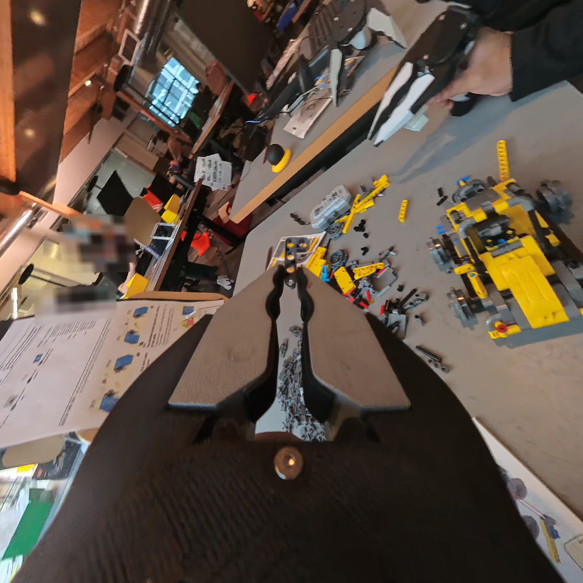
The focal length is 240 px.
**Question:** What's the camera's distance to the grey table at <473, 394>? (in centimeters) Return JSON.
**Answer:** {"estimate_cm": 24.8}

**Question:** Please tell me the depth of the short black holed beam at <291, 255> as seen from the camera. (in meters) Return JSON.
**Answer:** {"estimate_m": 0.150}

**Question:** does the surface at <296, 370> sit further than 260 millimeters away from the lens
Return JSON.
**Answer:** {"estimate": true}

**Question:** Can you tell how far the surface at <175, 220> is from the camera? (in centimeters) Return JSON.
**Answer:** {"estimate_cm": 220.0}

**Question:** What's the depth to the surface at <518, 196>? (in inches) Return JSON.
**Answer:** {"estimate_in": 8.1}

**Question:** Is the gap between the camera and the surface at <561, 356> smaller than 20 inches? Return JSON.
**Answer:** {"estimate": true}

